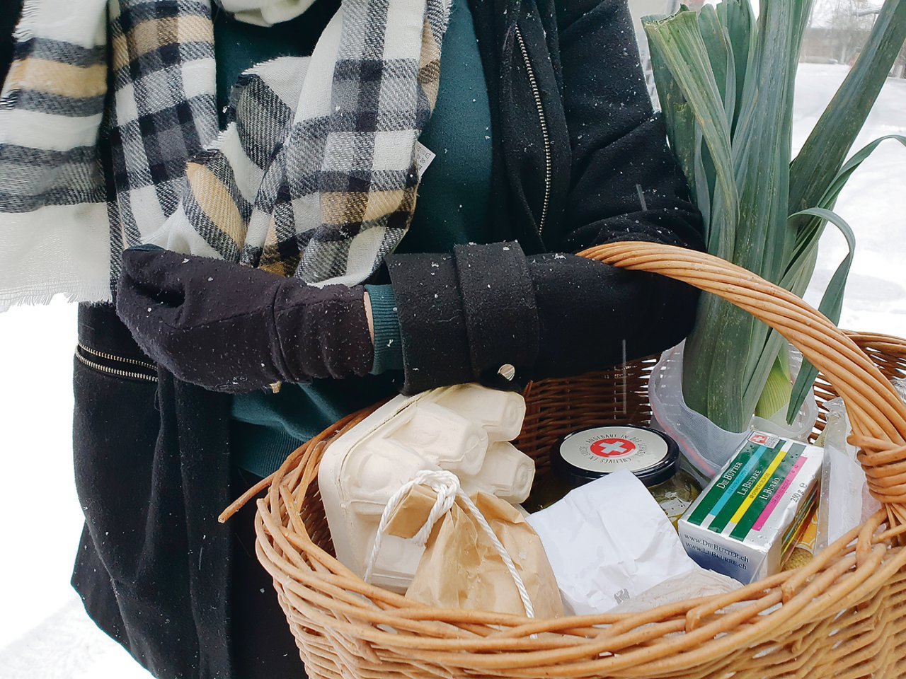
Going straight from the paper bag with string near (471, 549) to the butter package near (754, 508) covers 19.0 cm.
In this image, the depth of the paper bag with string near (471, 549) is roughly 53.1 cm.
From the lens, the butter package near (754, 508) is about 57.9 cm away.
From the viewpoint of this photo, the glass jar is 65.3 cm away.
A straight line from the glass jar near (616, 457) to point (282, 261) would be 27.7 cm long.
